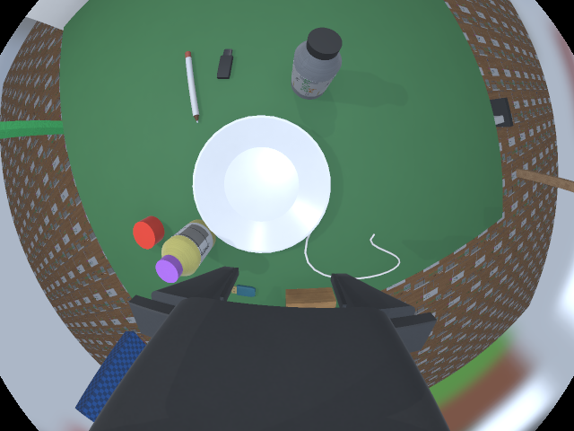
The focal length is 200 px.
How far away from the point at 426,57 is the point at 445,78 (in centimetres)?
5.1

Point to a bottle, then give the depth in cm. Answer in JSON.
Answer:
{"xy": [185, 251], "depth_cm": 21.4}

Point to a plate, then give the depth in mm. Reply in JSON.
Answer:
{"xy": [261, 184], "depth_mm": 276}

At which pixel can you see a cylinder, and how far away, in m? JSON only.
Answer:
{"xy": [148, 232], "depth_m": 0.264}

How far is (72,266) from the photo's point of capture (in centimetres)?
130.8

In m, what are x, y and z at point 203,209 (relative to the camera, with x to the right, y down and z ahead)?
(-0.115, -0.008, 0.265)

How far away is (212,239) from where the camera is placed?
0.283 m

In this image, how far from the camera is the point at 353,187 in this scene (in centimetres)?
28.4

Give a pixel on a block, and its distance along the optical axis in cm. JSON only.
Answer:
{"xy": [310, 298], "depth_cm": 30.4}

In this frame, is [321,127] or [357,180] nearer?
[321,127]

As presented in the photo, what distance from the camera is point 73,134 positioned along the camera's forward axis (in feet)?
0.767

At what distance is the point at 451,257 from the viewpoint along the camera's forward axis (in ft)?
4.371

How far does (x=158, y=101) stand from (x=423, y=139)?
423 millimetres

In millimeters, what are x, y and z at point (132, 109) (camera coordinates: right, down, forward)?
(-255, -173, 237)

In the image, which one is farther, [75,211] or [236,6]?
[75,211]

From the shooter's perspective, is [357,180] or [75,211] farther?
[75,211]

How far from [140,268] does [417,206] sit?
1.698 feet

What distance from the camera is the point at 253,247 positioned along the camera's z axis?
11.11 inches

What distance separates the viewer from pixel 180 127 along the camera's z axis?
25.3 cm

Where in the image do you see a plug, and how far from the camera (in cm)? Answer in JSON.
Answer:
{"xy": [244, 290], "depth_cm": 32.1}

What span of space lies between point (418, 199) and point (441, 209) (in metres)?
0.064

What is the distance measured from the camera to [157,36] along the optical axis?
20.0 cm
